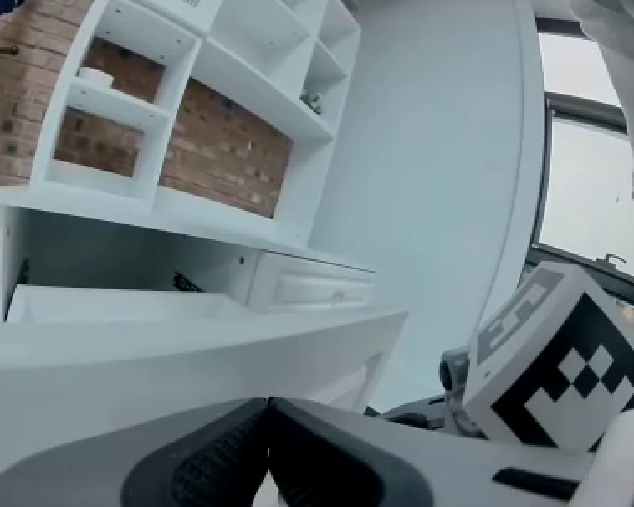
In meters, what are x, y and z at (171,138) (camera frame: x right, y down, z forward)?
(-0.549, -0.467, 0.849)

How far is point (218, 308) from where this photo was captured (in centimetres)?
43.3

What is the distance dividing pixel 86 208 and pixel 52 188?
0.345m

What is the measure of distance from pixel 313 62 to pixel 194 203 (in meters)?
0.869

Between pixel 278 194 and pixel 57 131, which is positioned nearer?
pixel 57 131

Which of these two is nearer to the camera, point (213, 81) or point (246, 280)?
point (246, 280)

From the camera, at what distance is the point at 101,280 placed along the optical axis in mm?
636

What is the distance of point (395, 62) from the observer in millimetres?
1404

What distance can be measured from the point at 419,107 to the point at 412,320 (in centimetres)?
114.5

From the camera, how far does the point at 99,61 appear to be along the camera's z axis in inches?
21.51

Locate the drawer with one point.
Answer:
[116,313]

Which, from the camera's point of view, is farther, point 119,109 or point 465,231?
point 465,231

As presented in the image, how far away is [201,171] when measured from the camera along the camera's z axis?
995 millimetres

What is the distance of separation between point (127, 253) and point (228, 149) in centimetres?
65.0

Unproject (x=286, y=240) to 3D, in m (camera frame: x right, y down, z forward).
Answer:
(-0.146, -0.067, 1.238)

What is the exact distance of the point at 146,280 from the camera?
0.766 metres

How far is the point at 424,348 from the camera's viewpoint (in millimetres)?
1203

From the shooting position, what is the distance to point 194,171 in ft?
3.180
